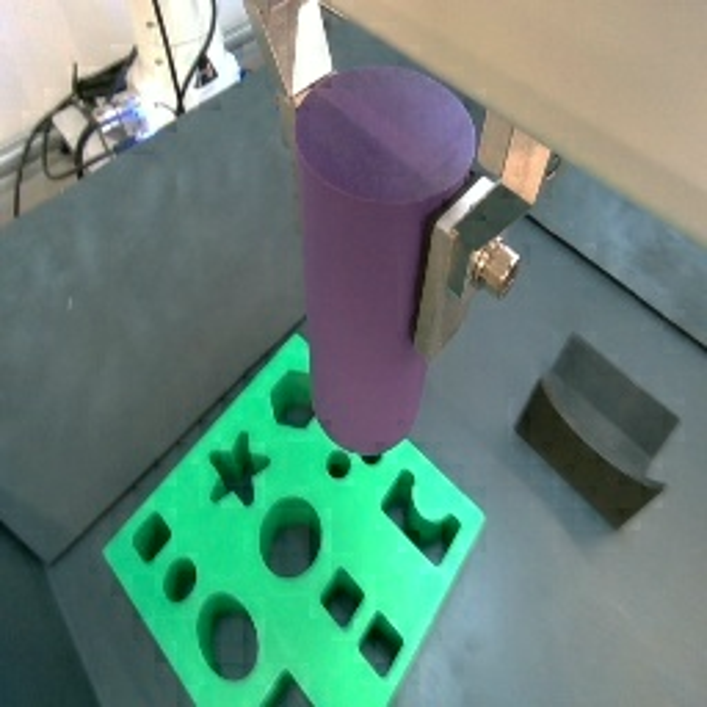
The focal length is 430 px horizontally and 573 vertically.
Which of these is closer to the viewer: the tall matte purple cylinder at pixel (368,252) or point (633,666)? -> The tall matte purple cylinder at pixel (368,252).
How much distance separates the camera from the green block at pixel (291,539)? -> 39.6 cm.
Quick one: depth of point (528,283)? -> 55.4 cm.
